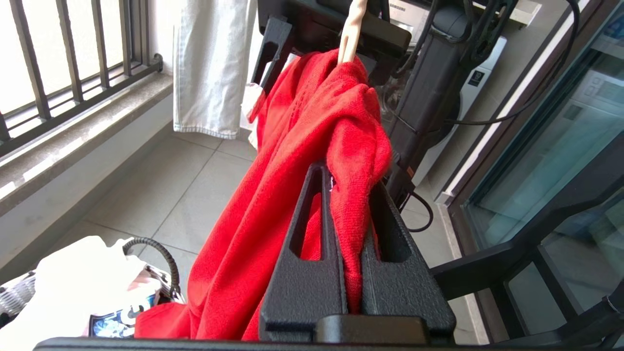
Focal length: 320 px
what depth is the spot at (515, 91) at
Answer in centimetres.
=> 137 centimetres
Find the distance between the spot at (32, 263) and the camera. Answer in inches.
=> 34 inches
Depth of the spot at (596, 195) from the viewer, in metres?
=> 0.21 metres
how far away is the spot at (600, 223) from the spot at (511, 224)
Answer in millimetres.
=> 337 millimetres
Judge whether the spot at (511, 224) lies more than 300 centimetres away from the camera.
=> no
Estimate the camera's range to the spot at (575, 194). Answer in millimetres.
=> 225 millimetres
